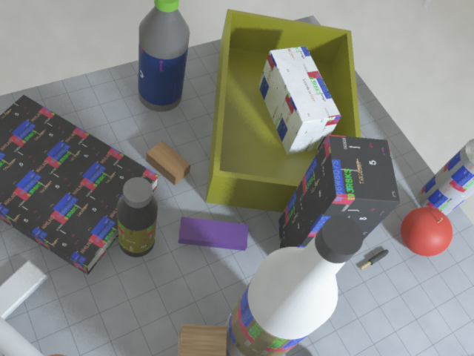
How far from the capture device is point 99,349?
0.569 m

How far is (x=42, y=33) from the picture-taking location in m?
1.905

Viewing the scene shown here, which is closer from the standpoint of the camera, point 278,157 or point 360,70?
point 278,157

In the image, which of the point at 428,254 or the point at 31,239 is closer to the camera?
the point at 31,239

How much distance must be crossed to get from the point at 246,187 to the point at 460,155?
28.0 cm

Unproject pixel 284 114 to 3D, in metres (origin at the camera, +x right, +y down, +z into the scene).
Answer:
(0.068, -0.092, 0.730)

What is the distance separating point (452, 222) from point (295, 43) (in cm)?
36.8

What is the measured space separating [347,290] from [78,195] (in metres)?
0.367

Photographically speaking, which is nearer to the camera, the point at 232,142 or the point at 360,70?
the point at 232,142

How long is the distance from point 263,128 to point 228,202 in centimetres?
14.4

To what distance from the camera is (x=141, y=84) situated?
0.714 m

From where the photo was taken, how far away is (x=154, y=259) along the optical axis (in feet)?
2.075

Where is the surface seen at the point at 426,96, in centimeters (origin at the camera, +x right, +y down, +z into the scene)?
(79.4, -34.2, 210.1)

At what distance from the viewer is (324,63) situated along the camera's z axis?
0.856 meters

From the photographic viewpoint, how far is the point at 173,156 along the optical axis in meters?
0.688

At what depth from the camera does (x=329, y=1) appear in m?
2.294

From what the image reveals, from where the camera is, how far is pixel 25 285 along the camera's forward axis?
578mm
